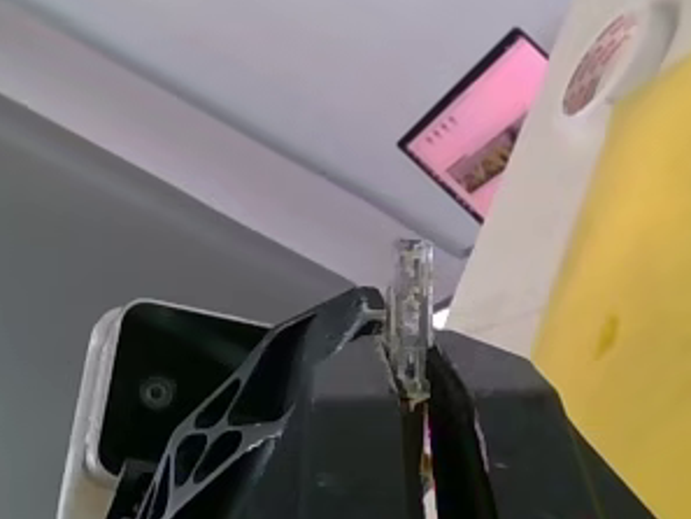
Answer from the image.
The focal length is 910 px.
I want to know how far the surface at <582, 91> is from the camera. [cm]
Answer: 68.3 centimetres
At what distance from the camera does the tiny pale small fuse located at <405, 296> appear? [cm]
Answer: 9.8 centimetres
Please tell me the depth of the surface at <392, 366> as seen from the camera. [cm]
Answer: 9.0 centimetres
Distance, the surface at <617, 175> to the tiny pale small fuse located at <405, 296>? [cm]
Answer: 46.7 centimetres
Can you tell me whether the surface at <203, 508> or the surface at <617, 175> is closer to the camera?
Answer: the surface at <203, 508>
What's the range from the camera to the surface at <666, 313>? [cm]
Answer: 40.2 centimetres
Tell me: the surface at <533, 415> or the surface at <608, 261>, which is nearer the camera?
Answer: the surface at <533, 415>
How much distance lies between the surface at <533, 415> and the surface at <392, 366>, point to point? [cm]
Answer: 1.9 centimetres
